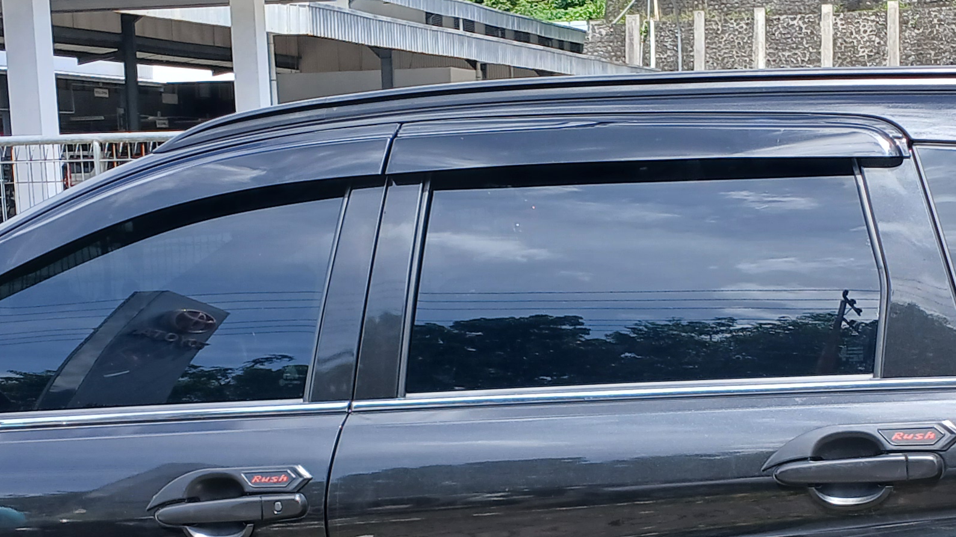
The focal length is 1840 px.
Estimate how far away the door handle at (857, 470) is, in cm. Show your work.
Edges: (775, 479), (942, 464)
True size: about 24.1 cm
Size in the image = sqrt((942 - 775)^2 + (479 - 464)^2) = 168 px
Distance = focal length * true size / size in the image = 1840 * 24.1 / 168 = 264.0 cm
